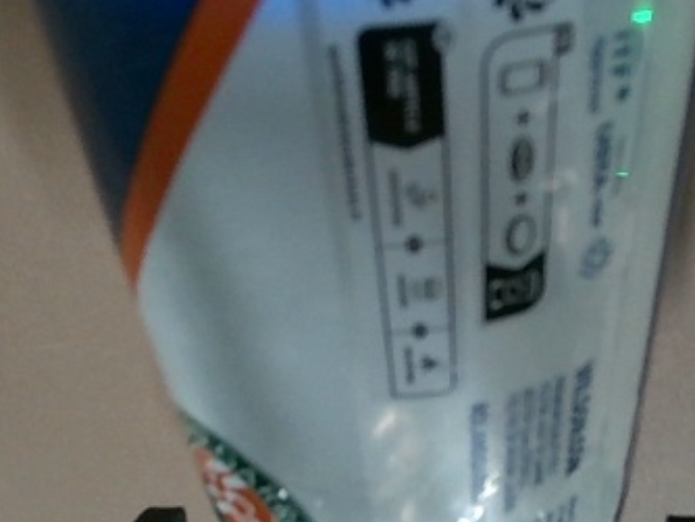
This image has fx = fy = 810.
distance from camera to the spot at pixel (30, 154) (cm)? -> 16
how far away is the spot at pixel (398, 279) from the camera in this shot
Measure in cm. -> 7
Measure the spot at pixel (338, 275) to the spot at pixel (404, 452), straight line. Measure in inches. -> 1
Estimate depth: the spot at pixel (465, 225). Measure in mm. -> 71
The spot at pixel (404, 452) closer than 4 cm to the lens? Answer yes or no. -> No.
